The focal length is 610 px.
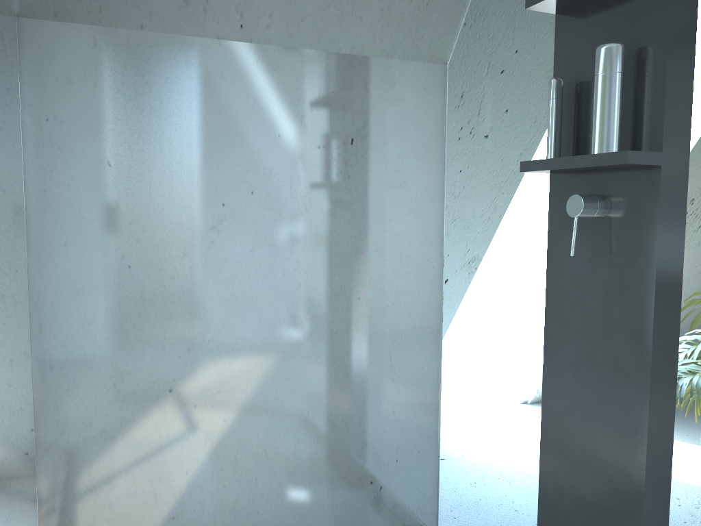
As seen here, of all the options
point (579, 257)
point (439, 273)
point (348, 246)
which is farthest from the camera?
point (439, 273)

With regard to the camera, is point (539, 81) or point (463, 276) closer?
point (539, 81)

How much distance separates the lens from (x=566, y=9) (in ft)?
3.63

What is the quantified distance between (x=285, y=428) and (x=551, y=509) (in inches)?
25.5

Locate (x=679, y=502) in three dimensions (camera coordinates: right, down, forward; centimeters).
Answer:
(54, 39, 99)

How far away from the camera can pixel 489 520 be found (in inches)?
58.4

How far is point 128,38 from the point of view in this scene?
1.30m

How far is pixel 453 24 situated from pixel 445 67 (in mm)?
111

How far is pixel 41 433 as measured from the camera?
1301mm

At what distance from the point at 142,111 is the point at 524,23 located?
849 millimetres

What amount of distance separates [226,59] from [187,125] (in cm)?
18

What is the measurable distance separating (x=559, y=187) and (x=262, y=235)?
0.68 meters

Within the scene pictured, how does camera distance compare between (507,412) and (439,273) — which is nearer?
(507,412)

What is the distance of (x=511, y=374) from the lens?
1.39 m

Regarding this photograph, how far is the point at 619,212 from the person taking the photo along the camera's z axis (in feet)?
3.31

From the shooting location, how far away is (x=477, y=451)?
1523 mm

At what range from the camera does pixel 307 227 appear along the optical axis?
149cm

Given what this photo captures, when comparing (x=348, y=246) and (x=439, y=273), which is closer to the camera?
(x=348, y=246)

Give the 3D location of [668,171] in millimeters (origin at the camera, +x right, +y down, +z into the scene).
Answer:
(492, -141, 940)

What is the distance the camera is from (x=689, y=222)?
3.16ft

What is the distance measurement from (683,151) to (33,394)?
132 centimetres

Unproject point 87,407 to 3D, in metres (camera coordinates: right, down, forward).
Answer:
(-0.58, 0.32, 1.33)

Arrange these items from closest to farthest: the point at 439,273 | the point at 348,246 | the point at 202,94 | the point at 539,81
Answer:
the point at 539,81, the point at 202,94, the point at 348,246, the point at 439,273
